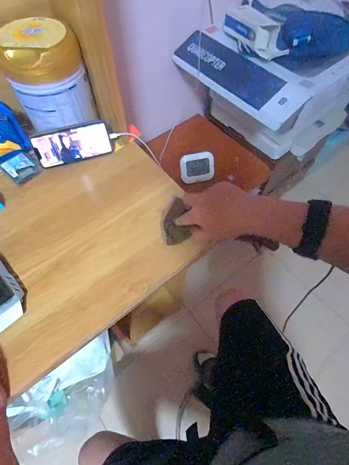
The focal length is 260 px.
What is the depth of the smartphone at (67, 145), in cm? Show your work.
Opposite edges: (34, 152), (109, 134)
Real size across the view ≈ 15.3 cm
Size in the image = sqrt((109 - 34)^2 + (152 - 134)^2) = 77 px
Depth = focal length * real size / size in the image = 260 * 15.3 / 77 = 51.7 cm
